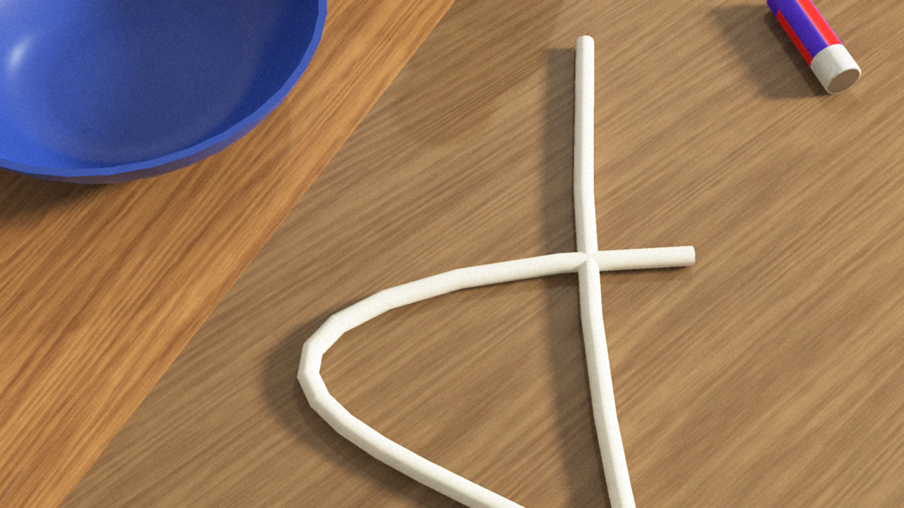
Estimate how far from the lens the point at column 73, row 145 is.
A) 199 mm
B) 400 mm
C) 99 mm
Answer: B
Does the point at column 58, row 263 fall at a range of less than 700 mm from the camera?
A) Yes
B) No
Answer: A
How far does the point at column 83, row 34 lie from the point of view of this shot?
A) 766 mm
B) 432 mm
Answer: B
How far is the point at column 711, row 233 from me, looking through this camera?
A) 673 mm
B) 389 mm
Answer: B
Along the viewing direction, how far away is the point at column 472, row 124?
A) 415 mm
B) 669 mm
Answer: A
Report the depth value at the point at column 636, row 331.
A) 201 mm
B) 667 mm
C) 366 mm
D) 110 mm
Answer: C
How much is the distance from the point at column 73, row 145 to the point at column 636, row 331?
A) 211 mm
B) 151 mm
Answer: A
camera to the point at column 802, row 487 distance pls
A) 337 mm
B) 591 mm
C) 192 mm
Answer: A
